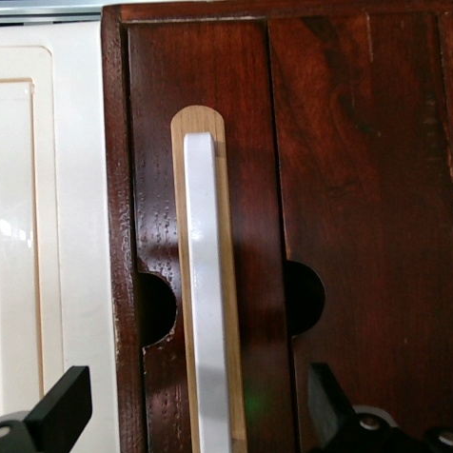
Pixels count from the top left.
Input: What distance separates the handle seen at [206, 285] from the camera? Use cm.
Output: Estimated at 17.2 centimeters.
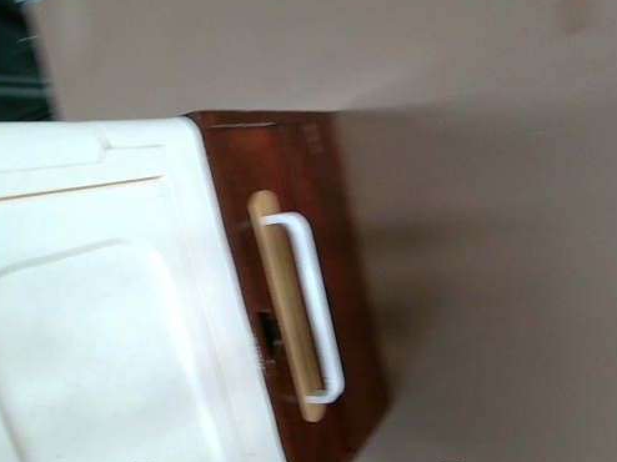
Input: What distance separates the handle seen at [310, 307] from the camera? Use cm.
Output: Estimated at 42.6 centimeters.
